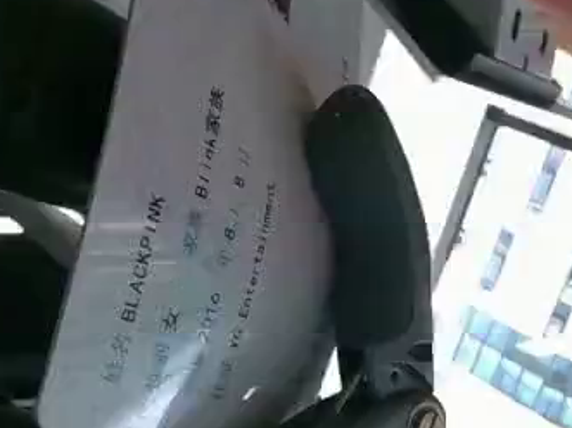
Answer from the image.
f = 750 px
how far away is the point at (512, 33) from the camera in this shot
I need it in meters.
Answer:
Approx. 1.18 m.
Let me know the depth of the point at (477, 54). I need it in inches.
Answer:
Approx. 44 in.
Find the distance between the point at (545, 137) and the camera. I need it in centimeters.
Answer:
Approx. 361 cm.
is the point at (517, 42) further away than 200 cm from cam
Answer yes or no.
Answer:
No.
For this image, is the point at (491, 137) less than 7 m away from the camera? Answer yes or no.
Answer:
Yes.
